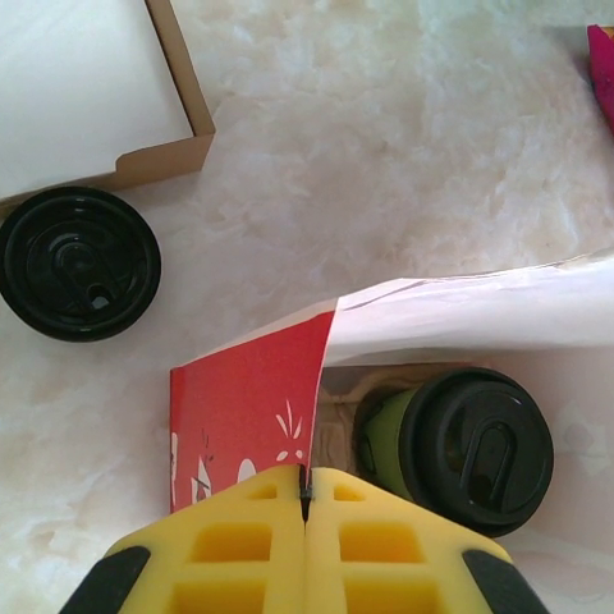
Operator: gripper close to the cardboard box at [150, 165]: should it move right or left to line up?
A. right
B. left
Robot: B. left
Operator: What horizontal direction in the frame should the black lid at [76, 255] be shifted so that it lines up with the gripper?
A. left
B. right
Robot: B. right
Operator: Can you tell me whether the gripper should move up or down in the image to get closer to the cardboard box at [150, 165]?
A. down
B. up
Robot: B. up
